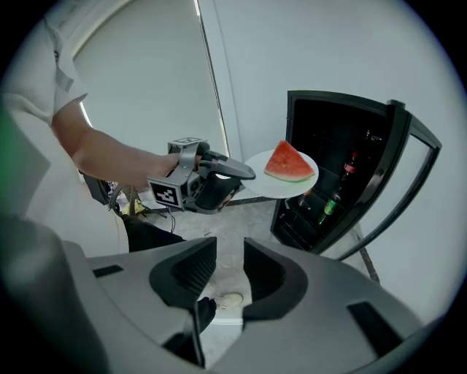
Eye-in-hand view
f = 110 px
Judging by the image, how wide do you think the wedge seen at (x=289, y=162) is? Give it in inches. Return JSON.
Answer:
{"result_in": 2.1}
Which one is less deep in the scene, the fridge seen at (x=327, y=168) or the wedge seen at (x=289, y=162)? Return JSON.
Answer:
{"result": "wedge"}
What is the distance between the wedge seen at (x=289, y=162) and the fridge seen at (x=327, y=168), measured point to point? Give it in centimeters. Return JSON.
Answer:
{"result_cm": 56.5}
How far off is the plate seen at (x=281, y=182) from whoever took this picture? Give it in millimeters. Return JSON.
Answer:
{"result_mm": 183}
